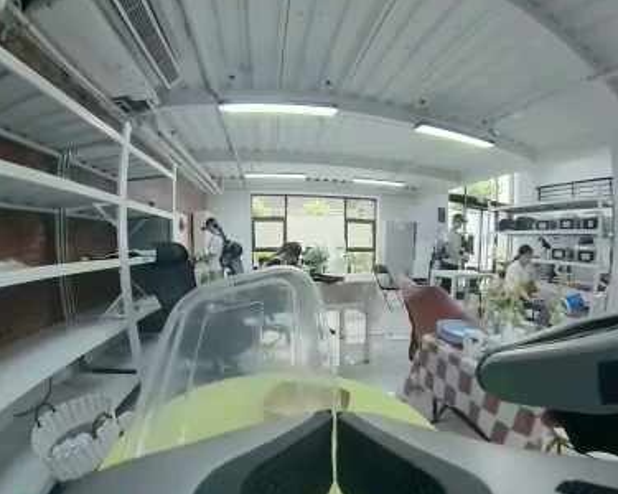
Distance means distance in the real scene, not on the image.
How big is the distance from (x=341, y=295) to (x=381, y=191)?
4.234 meters

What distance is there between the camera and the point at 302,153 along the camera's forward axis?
4876 mm

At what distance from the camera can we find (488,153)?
4.043 meters

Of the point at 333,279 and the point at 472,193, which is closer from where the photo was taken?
the point at 333,279

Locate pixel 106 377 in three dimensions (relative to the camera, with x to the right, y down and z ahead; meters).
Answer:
(-1.579, 0.919, 1.458)

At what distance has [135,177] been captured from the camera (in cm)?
244.8

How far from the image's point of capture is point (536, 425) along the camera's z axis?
421 mm

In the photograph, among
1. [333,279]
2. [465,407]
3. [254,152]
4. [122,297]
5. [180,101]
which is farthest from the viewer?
[254,152]

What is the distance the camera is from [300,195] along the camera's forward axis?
5570 mm

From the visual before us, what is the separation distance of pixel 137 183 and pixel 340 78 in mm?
2652

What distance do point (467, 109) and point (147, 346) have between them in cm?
462.9

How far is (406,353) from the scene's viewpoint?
2365 millimetres

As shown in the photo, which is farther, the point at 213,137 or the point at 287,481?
the point at 213,137

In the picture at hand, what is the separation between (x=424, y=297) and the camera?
131.3 centimetres

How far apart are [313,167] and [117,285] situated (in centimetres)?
400.5

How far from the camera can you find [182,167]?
4.165 metres

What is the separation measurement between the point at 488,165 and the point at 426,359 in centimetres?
537.5

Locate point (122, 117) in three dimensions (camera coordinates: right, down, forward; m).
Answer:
(-1.977, -1.450, 2.291)

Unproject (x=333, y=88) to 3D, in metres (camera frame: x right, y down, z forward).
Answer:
(0.263, -1.900, 2.800)

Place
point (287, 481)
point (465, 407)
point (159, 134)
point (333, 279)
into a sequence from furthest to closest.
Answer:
point (159, 134) > point (333, 279) > point (465, 407) > point (287, 481)

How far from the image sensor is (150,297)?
7.885 ft

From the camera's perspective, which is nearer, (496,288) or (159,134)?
(496,288)

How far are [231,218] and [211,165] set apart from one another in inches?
48.65
